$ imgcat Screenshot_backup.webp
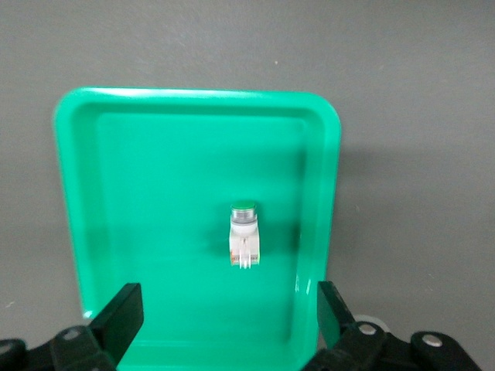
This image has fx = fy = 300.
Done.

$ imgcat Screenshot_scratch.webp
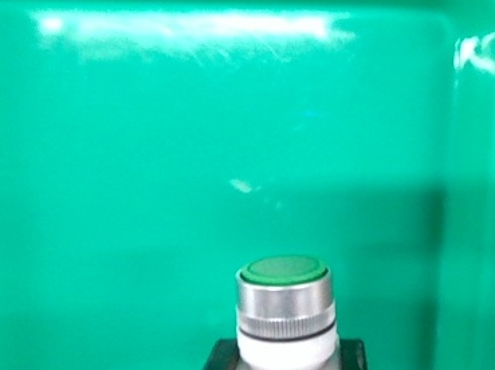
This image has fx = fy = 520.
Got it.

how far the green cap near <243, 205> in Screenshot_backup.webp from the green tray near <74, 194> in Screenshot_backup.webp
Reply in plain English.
The direct distance between the green cap near <243, 205> in Screenshot_backup.webp and the green tray near <74, 194> in Screenshot_backup.webp works out to 167 mm.
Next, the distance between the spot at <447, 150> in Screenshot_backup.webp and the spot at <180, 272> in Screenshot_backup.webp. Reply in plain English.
As the crow flies, the spot at <447, 150> in Screenshot_backup.webp to the spot at <180, 272> in Screenshot_backup.webp is 323 mm.
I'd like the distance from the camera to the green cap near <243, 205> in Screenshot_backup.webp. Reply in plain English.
The estimated depth of the green cap near <243, 205> in Screenshot_backup.webp from the camera is 309 mm.
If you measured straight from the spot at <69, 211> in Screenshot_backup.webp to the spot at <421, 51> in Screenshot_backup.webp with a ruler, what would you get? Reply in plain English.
Taking depth into account, the spot at <69, 211> in Screenshot_backup.webp and the spot at <421, 51> in Screenshot_backup.webp are 378 mm apart.
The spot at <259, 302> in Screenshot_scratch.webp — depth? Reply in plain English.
Looking through the camera, the spot at <259, 302> in Screenshot_scratch.webp is about 137 mm away.
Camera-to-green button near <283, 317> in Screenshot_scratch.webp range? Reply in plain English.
The green button near <283, 317> in Screenshot_scratch.webp appears at a camera distance of 135 mm.
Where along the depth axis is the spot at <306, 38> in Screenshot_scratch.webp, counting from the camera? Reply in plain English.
From the lens, the spot at <306, 38> in Screenshot_scratch.webp is about 221 mm away.
